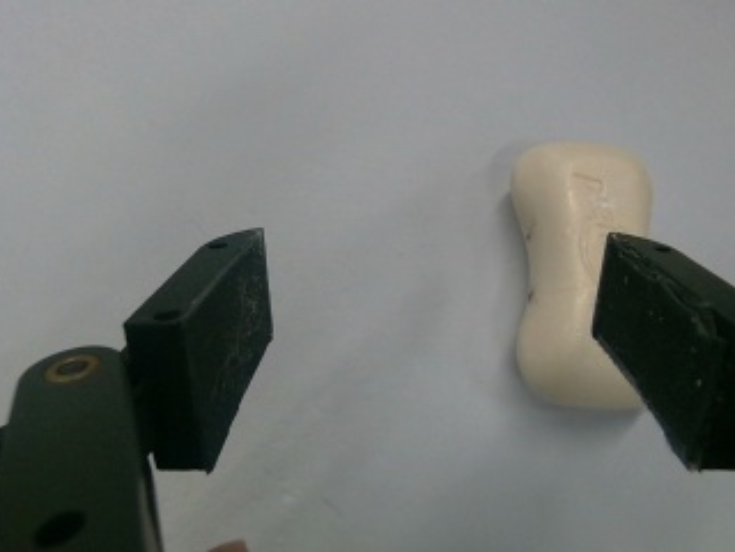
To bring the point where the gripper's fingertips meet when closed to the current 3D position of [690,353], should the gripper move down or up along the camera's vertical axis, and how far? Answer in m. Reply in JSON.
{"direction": "down", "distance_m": 0.017}

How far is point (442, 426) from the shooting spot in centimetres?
16.6

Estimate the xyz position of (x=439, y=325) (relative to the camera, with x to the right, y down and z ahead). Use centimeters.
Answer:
(2.6, 1.8, 17.7)

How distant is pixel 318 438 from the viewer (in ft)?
0.539

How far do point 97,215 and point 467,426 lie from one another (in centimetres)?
15.1

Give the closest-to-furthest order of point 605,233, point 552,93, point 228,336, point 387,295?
point 228,336, point 605,233, point 387,295, point 552,93

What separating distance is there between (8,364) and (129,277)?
4.5 centimetres

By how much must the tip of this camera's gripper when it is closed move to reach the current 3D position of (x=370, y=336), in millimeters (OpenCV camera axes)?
(-11, 26, 68)

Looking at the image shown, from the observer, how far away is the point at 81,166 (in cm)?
19.2

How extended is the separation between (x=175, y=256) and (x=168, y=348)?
0.381 feet

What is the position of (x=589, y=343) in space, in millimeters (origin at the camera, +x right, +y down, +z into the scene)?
(68, 21, 147)

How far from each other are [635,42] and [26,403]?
0.257 m

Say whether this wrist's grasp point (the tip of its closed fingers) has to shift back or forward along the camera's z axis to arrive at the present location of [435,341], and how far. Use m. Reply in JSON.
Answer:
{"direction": "forward", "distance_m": 0.068}

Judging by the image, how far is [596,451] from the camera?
0.541 ft

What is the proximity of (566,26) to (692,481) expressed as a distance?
19.4 cm

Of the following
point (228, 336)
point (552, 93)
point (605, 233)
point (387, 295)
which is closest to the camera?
point (228, 336)

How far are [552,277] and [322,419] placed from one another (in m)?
0.089

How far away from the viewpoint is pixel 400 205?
19.1 centimetres

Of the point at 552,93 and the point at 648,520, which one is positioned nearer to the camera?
the point at 648,520

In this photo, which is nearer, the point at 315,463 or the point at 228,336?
the point at 228,336

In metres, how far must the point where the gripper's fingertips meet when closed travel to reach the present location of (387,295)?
0.074

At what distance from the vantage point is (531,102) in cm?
20.8

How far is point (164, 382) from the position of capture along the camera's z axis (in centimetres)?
7.6

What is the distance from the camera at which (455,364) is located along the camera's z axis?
17.3cm

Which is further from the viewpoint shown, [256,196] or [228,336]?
[256,196]

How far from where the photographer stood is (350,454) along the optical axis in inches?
6.42

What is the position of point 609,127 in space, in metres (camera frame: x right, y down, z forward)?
(0.104, -0.063, 0.205)
